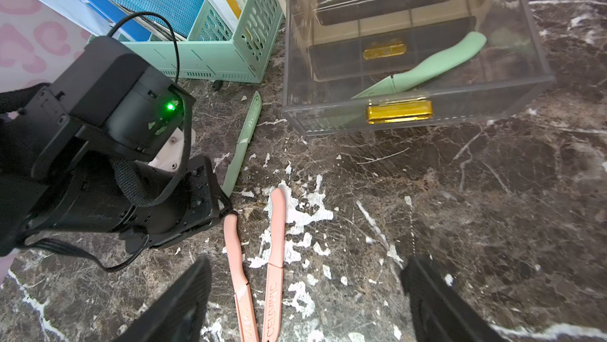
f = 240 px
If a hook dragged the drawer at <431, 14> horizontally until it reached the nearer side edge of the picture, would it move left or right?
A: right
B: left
A
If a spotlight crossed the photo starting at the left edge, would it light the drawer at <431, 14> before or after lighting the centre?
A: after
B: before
A
